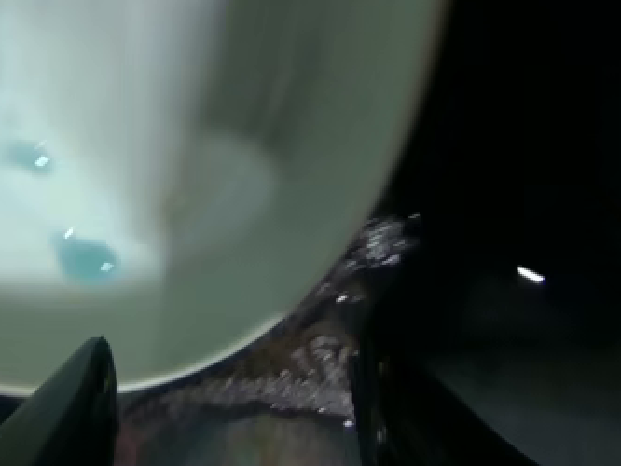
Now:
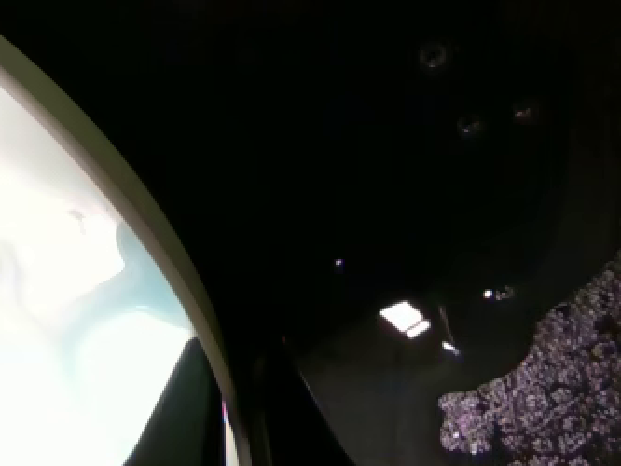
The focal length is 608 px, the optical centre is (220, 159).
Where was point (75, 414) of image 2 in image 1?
out of view
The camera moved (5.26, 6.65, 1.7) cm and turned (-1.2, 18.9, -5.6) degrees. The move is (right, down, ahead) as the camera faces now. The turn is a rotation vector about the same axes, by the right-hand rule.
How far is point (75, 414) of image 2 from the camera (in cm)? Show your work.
In image 1: out of view, so can't triangulate
Depth ≈ 11.7 cm
